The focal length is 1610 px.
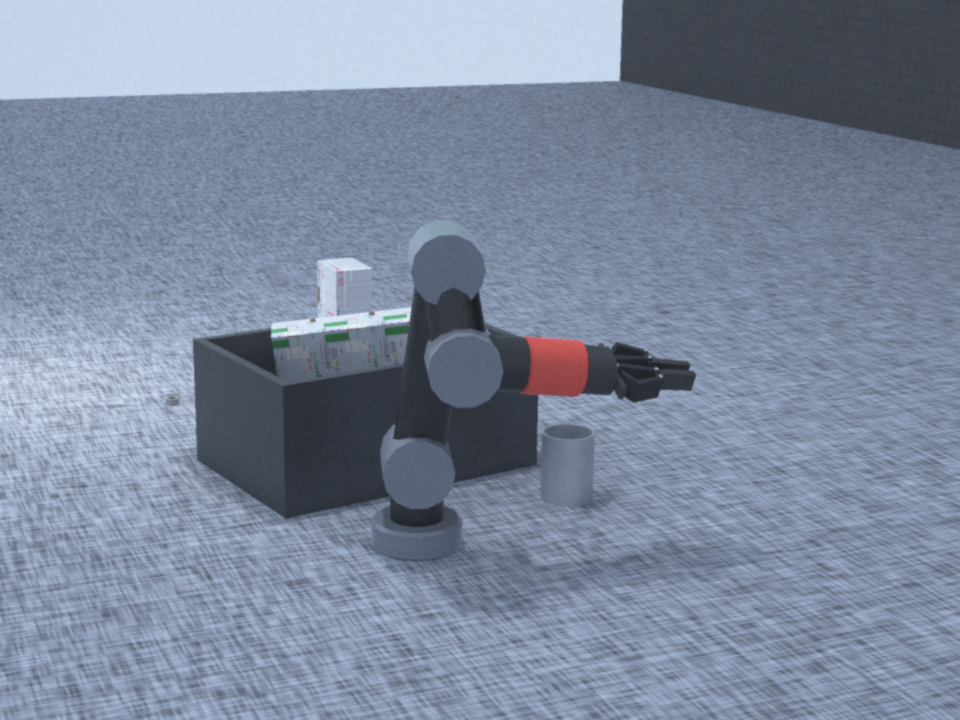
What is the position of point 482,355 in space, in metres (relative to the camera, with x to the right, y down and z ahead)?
(0.003, -0.005, 1.743)

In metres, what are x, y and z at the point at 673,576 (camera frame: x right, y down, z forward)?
(0.218, 0.244, 1.815)

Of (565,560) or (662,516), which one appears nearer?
(565,560)

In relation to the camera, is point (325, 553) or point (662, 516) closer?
point (325, 553)

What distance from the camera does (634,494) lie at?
6.799 ft

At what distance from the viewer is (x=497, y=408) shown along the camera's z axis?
83.43 inches

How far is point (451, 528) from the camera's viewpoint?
1858 mm

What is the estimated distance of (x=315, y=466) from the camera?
1.981 meters

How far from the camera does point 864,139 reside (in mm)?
5484

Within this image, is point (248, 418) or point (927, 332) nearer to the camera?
point (248, 418)

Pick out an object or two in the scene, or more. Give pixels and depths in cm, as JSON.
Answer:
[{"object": "mug", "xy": [567, 464], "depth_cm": 201.2}]

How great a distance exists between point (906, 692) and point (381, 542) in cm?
61.7

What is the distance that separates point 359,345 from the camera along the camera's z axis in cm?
208.4

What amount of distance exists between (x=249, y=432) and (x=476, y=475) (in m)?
0.308

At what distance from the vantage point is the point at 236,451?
6.786 feet

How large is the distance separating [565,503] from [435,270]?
1.355 ft

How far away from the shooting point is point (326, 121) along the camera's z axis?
227.64 inches

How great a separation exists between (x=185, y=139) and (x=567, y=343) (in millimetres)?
3696
